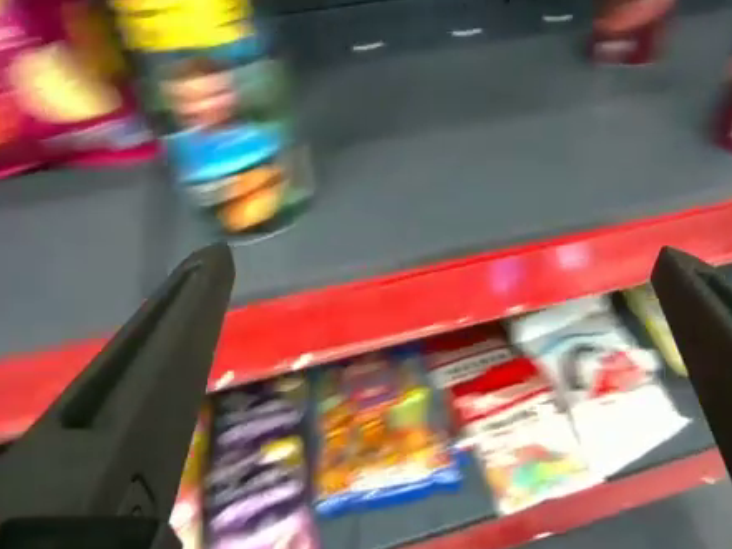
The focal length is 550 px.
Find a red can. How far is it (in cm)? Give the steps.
Position in the image: (641, 29)
Endpoints: (593, 22), (666, 22)
Size in pixels = 666 - 593 = 73 px
Real size: about 6.0 cm
Distance from the camera = focal length * real size / size in pixels = 550 * 6.0 / 73 = 45.2 cm
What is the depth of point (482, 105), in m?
0.445
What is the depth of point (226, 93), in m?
0.265
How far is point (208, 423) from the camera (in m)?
0.686
